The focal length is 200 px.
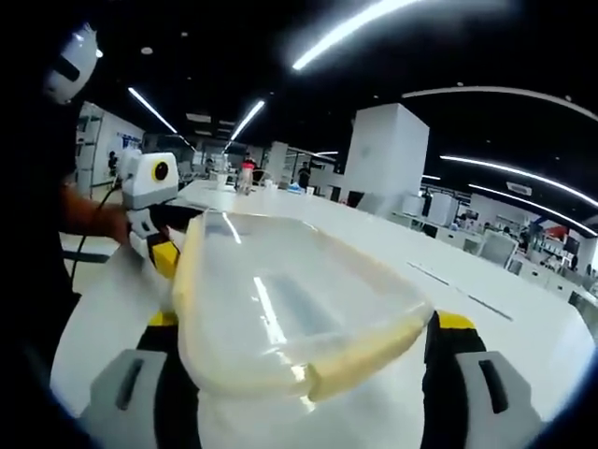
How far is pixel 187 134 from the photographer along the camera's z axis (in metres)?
5.106

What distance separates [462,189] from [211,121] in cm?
835.8

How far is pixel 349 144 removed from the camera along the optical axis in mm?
3640

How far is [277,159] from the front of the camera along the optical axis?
6033mm

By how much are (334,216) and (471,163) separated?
5026 millimetres

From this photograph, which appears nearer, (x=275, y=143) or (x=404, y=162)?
(x=404, y=162)

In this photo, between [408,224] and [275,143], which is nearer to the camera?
[408,224]

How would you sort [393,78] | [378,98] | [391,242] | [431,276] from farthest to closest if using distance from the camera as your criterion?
[378,98] → [393,78] → [391,242] → [431,276]

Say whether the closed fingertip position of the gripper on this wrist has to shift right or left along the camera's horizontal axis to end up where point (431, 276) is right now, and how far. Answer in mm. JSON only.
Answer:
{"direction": "right", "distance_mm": 250}

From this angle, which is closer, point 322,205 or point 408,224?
point 322,205

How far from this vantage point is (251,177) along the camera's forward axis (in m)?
0.994

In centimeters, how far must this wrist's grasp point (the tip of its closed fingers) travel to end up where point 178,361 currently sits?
10.0

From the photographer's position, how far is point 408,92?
2296 millimetres

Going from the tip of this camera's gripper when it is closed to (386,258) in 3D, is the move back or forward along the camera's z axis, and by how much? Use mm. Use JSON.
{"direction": "forward", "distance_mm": 302}

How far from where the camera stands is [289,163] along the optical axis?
20.281ft

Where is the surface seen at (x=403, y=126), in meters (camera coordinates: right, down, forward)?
(1.545, -1.678, 2.702)

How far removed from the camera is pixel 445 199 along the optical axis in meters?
2.028

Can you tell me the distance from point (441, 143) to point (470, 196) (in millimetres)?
2725

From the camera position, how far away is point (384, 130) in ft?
9.341

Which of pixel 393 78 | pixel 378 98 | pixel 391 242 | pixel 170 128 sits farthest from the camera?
pixel 170 128

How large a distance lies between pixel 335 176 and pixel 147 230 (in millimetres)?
4023

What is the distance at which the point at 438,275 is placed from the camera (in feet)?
1.218

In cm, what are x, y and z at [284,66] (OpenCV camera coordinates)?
(-41.9, -264.2, 241.9)

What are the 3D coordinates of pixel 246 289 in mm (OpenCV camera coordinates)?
(-68, 66, 196)

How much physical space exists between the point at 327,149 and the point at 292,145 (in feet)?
4.184

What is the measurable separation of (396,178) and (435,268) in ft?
9.296

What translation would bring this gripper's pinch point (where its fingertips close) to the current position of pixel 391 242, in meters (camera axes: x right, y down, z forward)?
(0.252, -0.007, 0.475)
